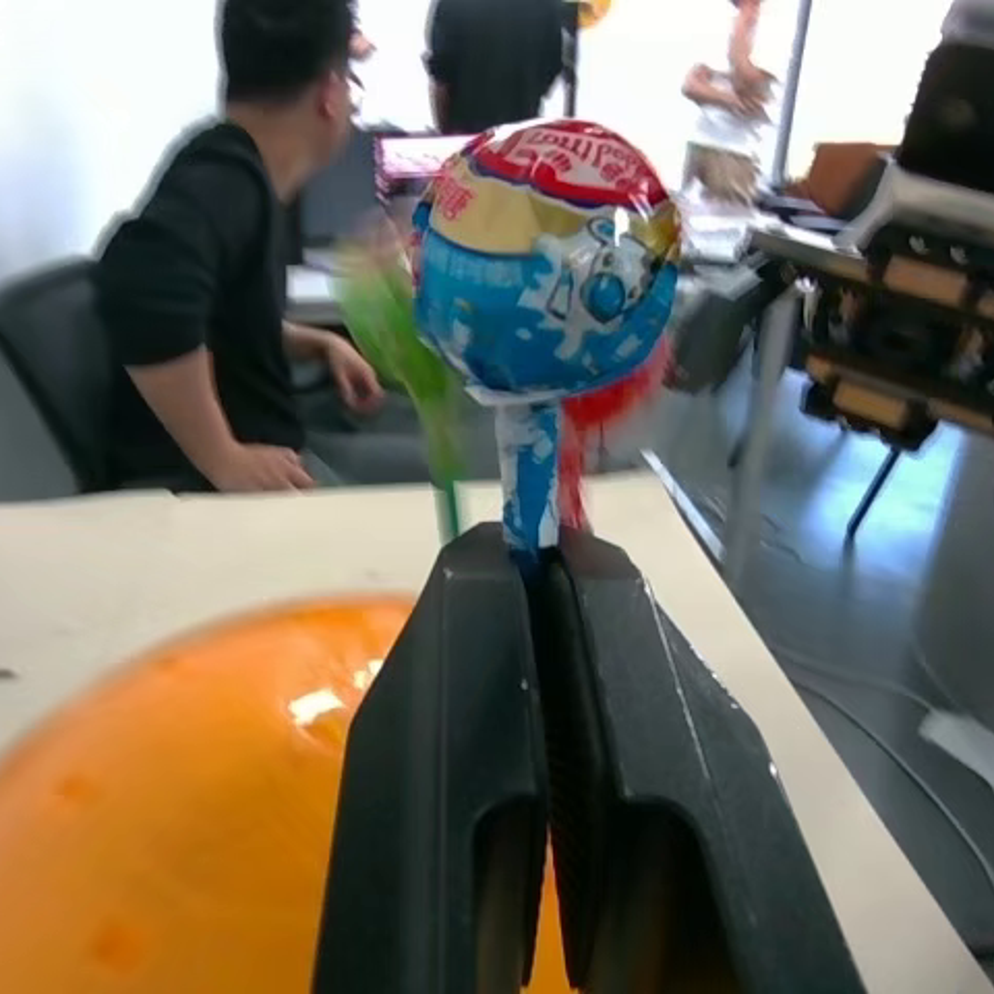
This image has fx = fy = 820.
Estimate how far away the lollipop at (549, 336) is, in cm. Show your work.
Real size ≈ 2.7 cm
Opposite edges: (417, 268), (627, 376)
Apparent size = √((627 - 417)² + (376 - 268)²) = 236 px
Depth = focal length · real size / apparent size = 820 · 2.7 / 236 = 9.4 cm
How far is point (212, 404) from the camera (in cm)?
99.6
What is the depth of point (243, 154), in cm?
102.9
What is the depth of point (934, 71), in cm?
20.4
